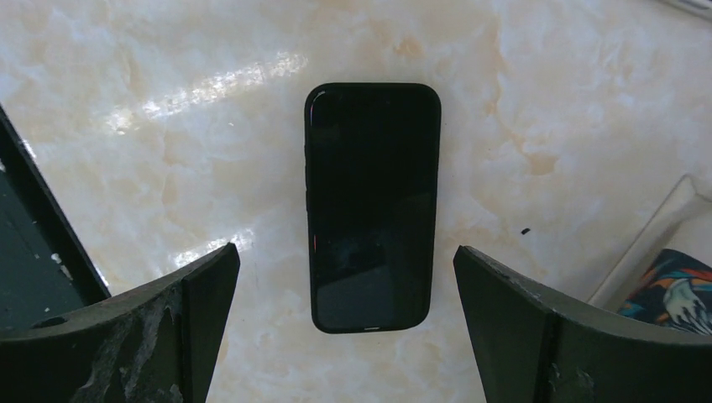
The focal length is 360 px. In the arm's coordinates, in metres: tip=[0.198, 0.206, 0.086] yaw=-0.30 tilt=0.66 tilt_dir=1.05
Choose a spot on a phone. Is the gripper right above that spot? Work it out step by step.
Phone: pixel (372, 122)
Going straight down, the gripper lands at: (329, 214)
Error right in the image ≈ 0.023 m
Error up in the image ≈ 0.053 m
Image right, in the arm's axes = (cos(yaw), sin(yaw)) = (cos(-0.30), sin(-0.30)) = (0.955, -0.296)
Image up, in the arm's axes = (-sin(yaw), cos(yaw)) = (0.296, 0.955)
Move = error right · image right + error up · image up = 0.023 · (0.955, -0.296) + 0.053 · (0.296, 0.955) = (0.038, 0.044) m
Goal = tip + move = (0.198, 0.206) + (0.038, 0.044) = (0.236, 0.250) m
Distance to move = √(0.038² + 0.044²) = 0.058 m
Lined up (within 0.02 m)? 0.058 ≥ 0.02, so no
